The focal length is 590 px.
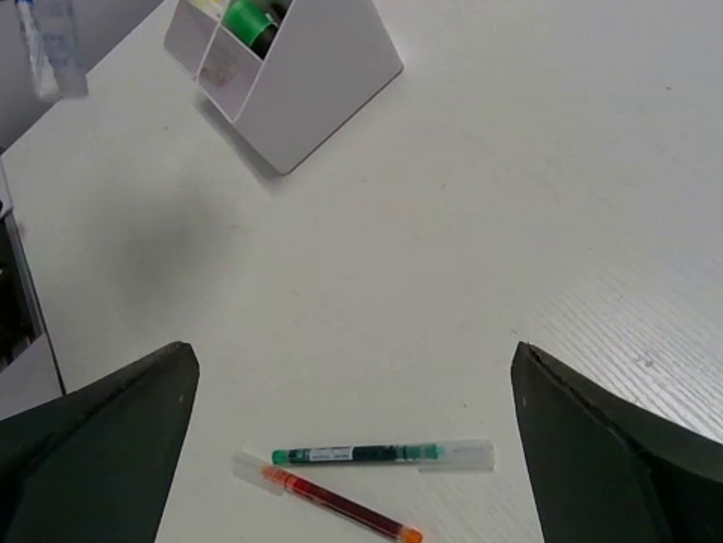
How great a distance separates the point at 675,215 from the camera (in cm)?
33.6

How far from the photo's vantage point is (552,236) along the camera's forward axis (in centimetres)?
36.6

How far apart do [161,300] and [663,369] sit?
1.282ft

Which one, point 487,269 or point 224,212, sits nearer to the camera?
point 487,269

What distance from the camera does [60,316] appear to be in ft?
1.852

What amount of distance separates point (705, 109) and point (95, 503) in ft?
1.293

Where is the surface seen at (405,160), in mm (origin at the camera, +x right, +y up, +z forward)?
(34, 85, 457)

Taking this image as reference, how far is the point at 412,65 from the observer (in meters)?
0.506

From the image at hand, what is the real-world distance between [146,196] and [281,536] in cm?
37.8

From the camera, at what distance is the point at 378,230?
1.423 feet

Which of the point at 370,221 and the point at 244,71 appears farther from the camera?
the point at 244,71

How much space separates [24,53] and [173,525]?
69.4 centimetres

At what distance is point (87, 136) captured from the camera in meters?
0.716

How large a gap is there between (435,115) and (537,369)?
0.366 m

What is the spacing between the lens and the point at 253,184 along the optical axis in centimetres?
52.7

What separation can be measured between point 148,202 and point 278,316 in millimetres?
236

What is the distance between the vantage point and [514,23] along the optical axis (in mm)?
474

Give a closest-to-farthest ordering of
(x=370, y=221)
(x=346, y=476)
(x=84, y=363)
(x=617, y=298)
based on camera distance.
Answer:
(x=617, y=298), (x=346, y=476), (x=370, y=221), (x=84, y=363)

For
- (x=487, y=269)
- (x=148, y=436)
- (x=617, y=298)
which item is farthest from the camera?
(x=487, y=269)

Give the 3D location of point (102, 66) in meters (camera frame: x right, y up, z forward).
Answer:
(-0.341, 0.270, 0.793)

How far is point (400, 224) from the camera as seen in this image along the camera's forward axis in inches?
16.82

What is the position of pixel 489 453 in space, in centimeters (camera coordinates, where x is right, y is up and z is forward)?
(7.0, -9.9, 31.6)

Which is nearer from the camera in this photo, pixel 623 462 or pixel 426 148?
pixel 623 462
